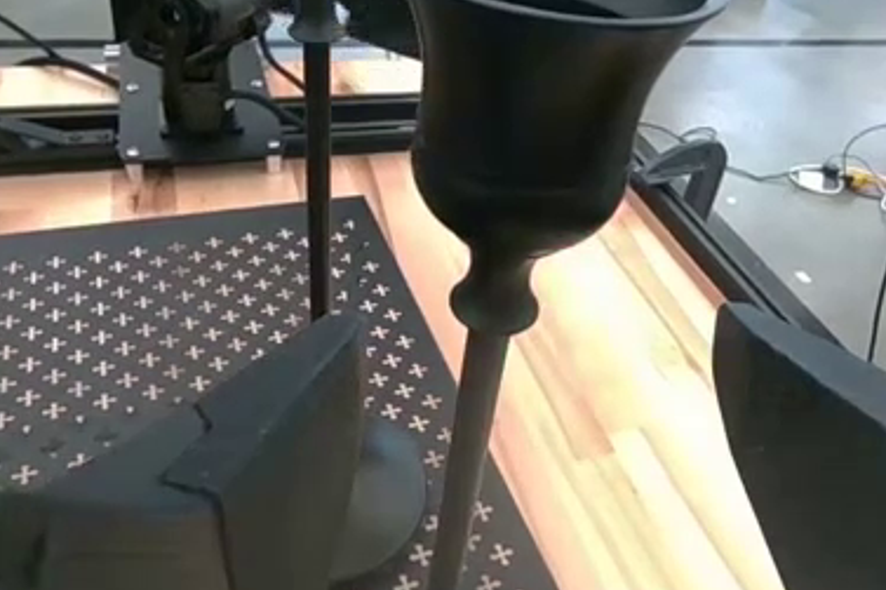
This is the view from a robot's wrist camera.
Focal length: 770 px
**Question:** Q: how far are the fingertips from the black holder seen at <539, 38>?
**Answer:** around 49 mm

